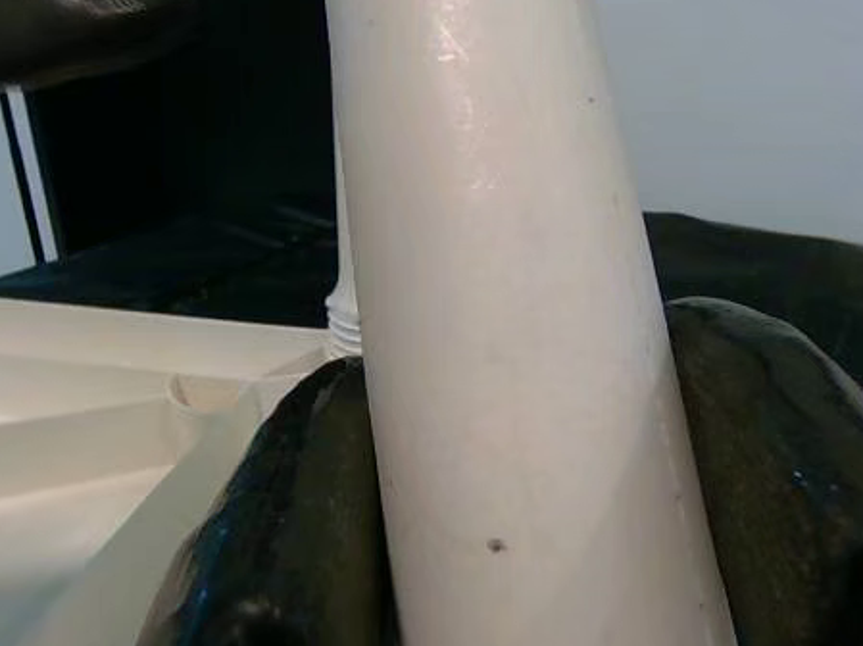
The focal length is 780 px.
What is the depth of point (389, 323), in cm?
8.1
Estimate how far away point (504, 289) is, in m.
0.077
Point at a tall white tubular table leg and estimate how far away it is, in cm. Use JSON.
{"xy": [562, 606], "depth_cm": 7.1}
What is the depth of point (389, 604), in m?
0.078
